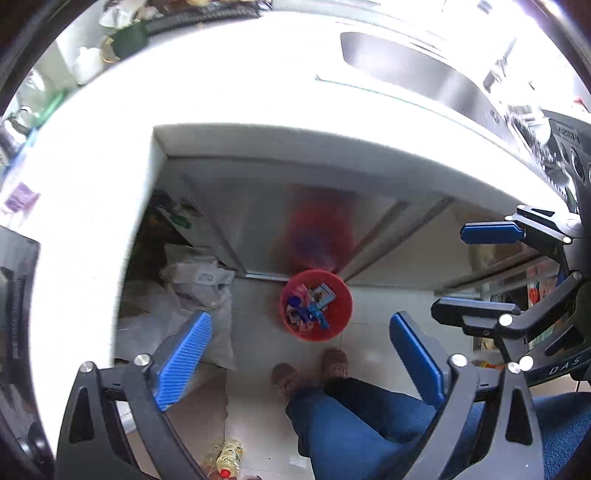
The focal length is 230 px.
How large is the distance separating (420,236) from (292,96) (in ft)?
1.066

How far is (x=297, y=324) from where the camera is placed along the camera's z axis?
722mm

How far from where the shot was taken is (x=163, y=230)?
45.8 cm

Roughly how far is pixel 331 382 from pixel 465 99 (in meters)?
0.932

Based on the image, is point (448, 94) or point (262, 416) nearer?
point (448, 94)

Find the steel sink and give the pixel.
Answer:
[425, 71]

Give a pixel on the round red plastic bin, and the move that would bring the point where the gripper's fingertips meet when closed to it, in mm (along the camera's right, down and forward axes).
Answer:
(341, 298), offset (131, 124, 537)

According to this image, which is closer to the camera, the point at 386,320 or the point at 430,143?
the point at 430,143

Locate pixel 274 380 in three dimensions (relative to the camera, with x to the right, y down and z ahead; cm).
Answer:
(-8.5, 48.6, 71.0)

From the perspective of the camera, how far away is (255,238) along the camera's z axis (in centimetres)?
46.5

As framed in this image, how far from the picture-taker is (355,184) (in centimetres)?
24.9

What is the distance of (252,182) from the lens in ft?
0.872

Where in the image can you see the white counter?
(258, 85)

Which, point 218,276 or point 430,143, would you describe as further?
point 218,276

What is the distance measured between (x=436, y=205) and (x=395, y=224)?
8.8 cm

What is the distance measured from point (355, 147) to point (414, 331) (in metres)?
0.163

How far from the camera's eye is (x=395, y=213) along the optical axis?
30.8cm

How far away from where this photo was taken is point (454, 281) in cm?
70.8

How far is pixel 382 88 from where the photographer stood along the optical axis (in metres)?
0.198

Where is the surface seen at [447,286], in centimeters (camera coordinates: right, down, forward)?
(65.1, 17.5, 81.7)
